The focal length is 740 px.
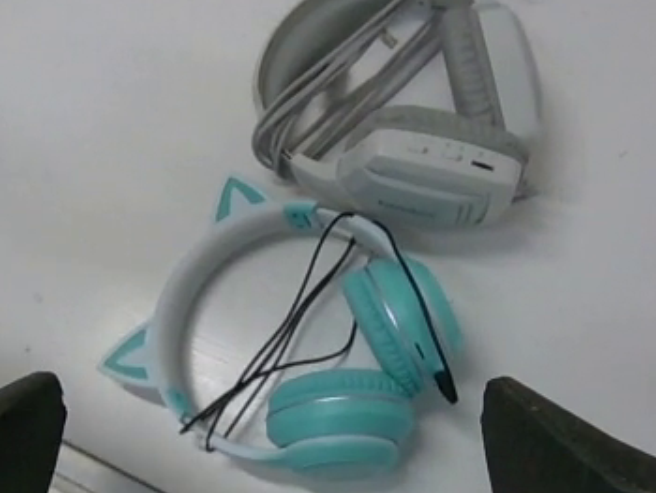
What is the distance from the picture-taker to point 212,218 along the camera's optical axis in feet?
1.811

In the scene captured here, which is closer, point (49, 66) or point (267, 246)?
point (267, 246)

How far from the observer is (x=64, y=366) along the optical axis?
520 mm

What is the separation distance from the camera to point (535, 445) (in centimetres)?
11.8

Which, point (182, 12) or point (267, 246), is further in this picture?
point (182, 12)

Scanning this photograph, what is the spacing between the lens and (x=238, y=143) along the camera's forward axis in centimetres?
57.5

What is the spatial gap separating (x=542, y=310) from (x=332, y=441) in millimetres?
176

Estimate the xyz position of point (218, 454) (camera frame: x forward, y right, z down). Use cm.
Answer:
(47.9, -7.3, 13.9)

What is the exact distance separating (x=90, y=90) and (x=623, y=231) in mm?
430

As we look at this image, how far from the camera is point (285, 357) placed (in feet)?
1.641

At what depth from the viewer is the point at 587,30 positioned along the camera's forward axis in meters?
0.573

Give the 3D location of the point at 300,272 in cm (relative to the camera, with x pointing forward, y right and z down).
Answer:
(52.4, -2.0, 1.9)

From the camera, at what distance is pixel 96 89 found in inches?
24.26

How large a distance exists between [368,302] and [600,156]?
216 millimetres

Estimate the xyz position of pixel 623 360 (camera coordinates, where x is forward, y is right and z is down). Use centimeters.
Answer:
(46.9, 18.7, 7.3)

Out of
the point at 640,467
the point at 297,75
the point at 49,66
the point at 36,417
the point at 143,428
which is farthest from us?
the point at 49,66

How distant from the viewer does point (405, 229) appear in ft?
1.730

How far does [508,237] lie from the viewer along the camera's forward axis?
0.514m

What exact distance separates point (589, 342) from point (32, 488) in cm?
41.3

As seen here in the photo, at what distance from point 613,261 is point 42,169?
0.438 m

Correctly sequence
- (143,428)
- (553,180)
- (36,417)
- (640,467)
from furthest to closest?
(553,180)
(143,428)
(36,417)
(640,467)

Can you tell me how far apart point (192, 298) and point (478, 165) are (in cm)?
22.2

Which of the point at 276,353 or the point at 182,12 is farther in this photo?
the point at 182,12
